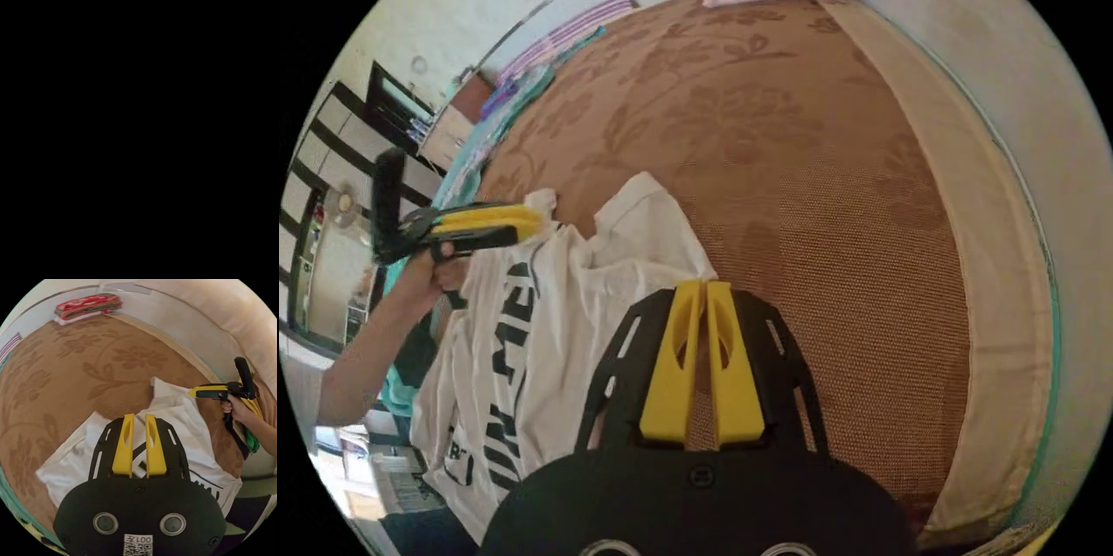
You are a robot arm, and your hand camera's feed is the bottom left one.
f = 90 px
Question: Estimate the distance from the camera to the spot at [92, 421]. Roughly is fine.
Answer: 8 in

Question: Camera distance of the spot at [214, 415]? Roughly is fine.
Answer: 12 in

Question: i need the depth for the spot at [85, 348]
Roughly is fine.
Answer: 11 in

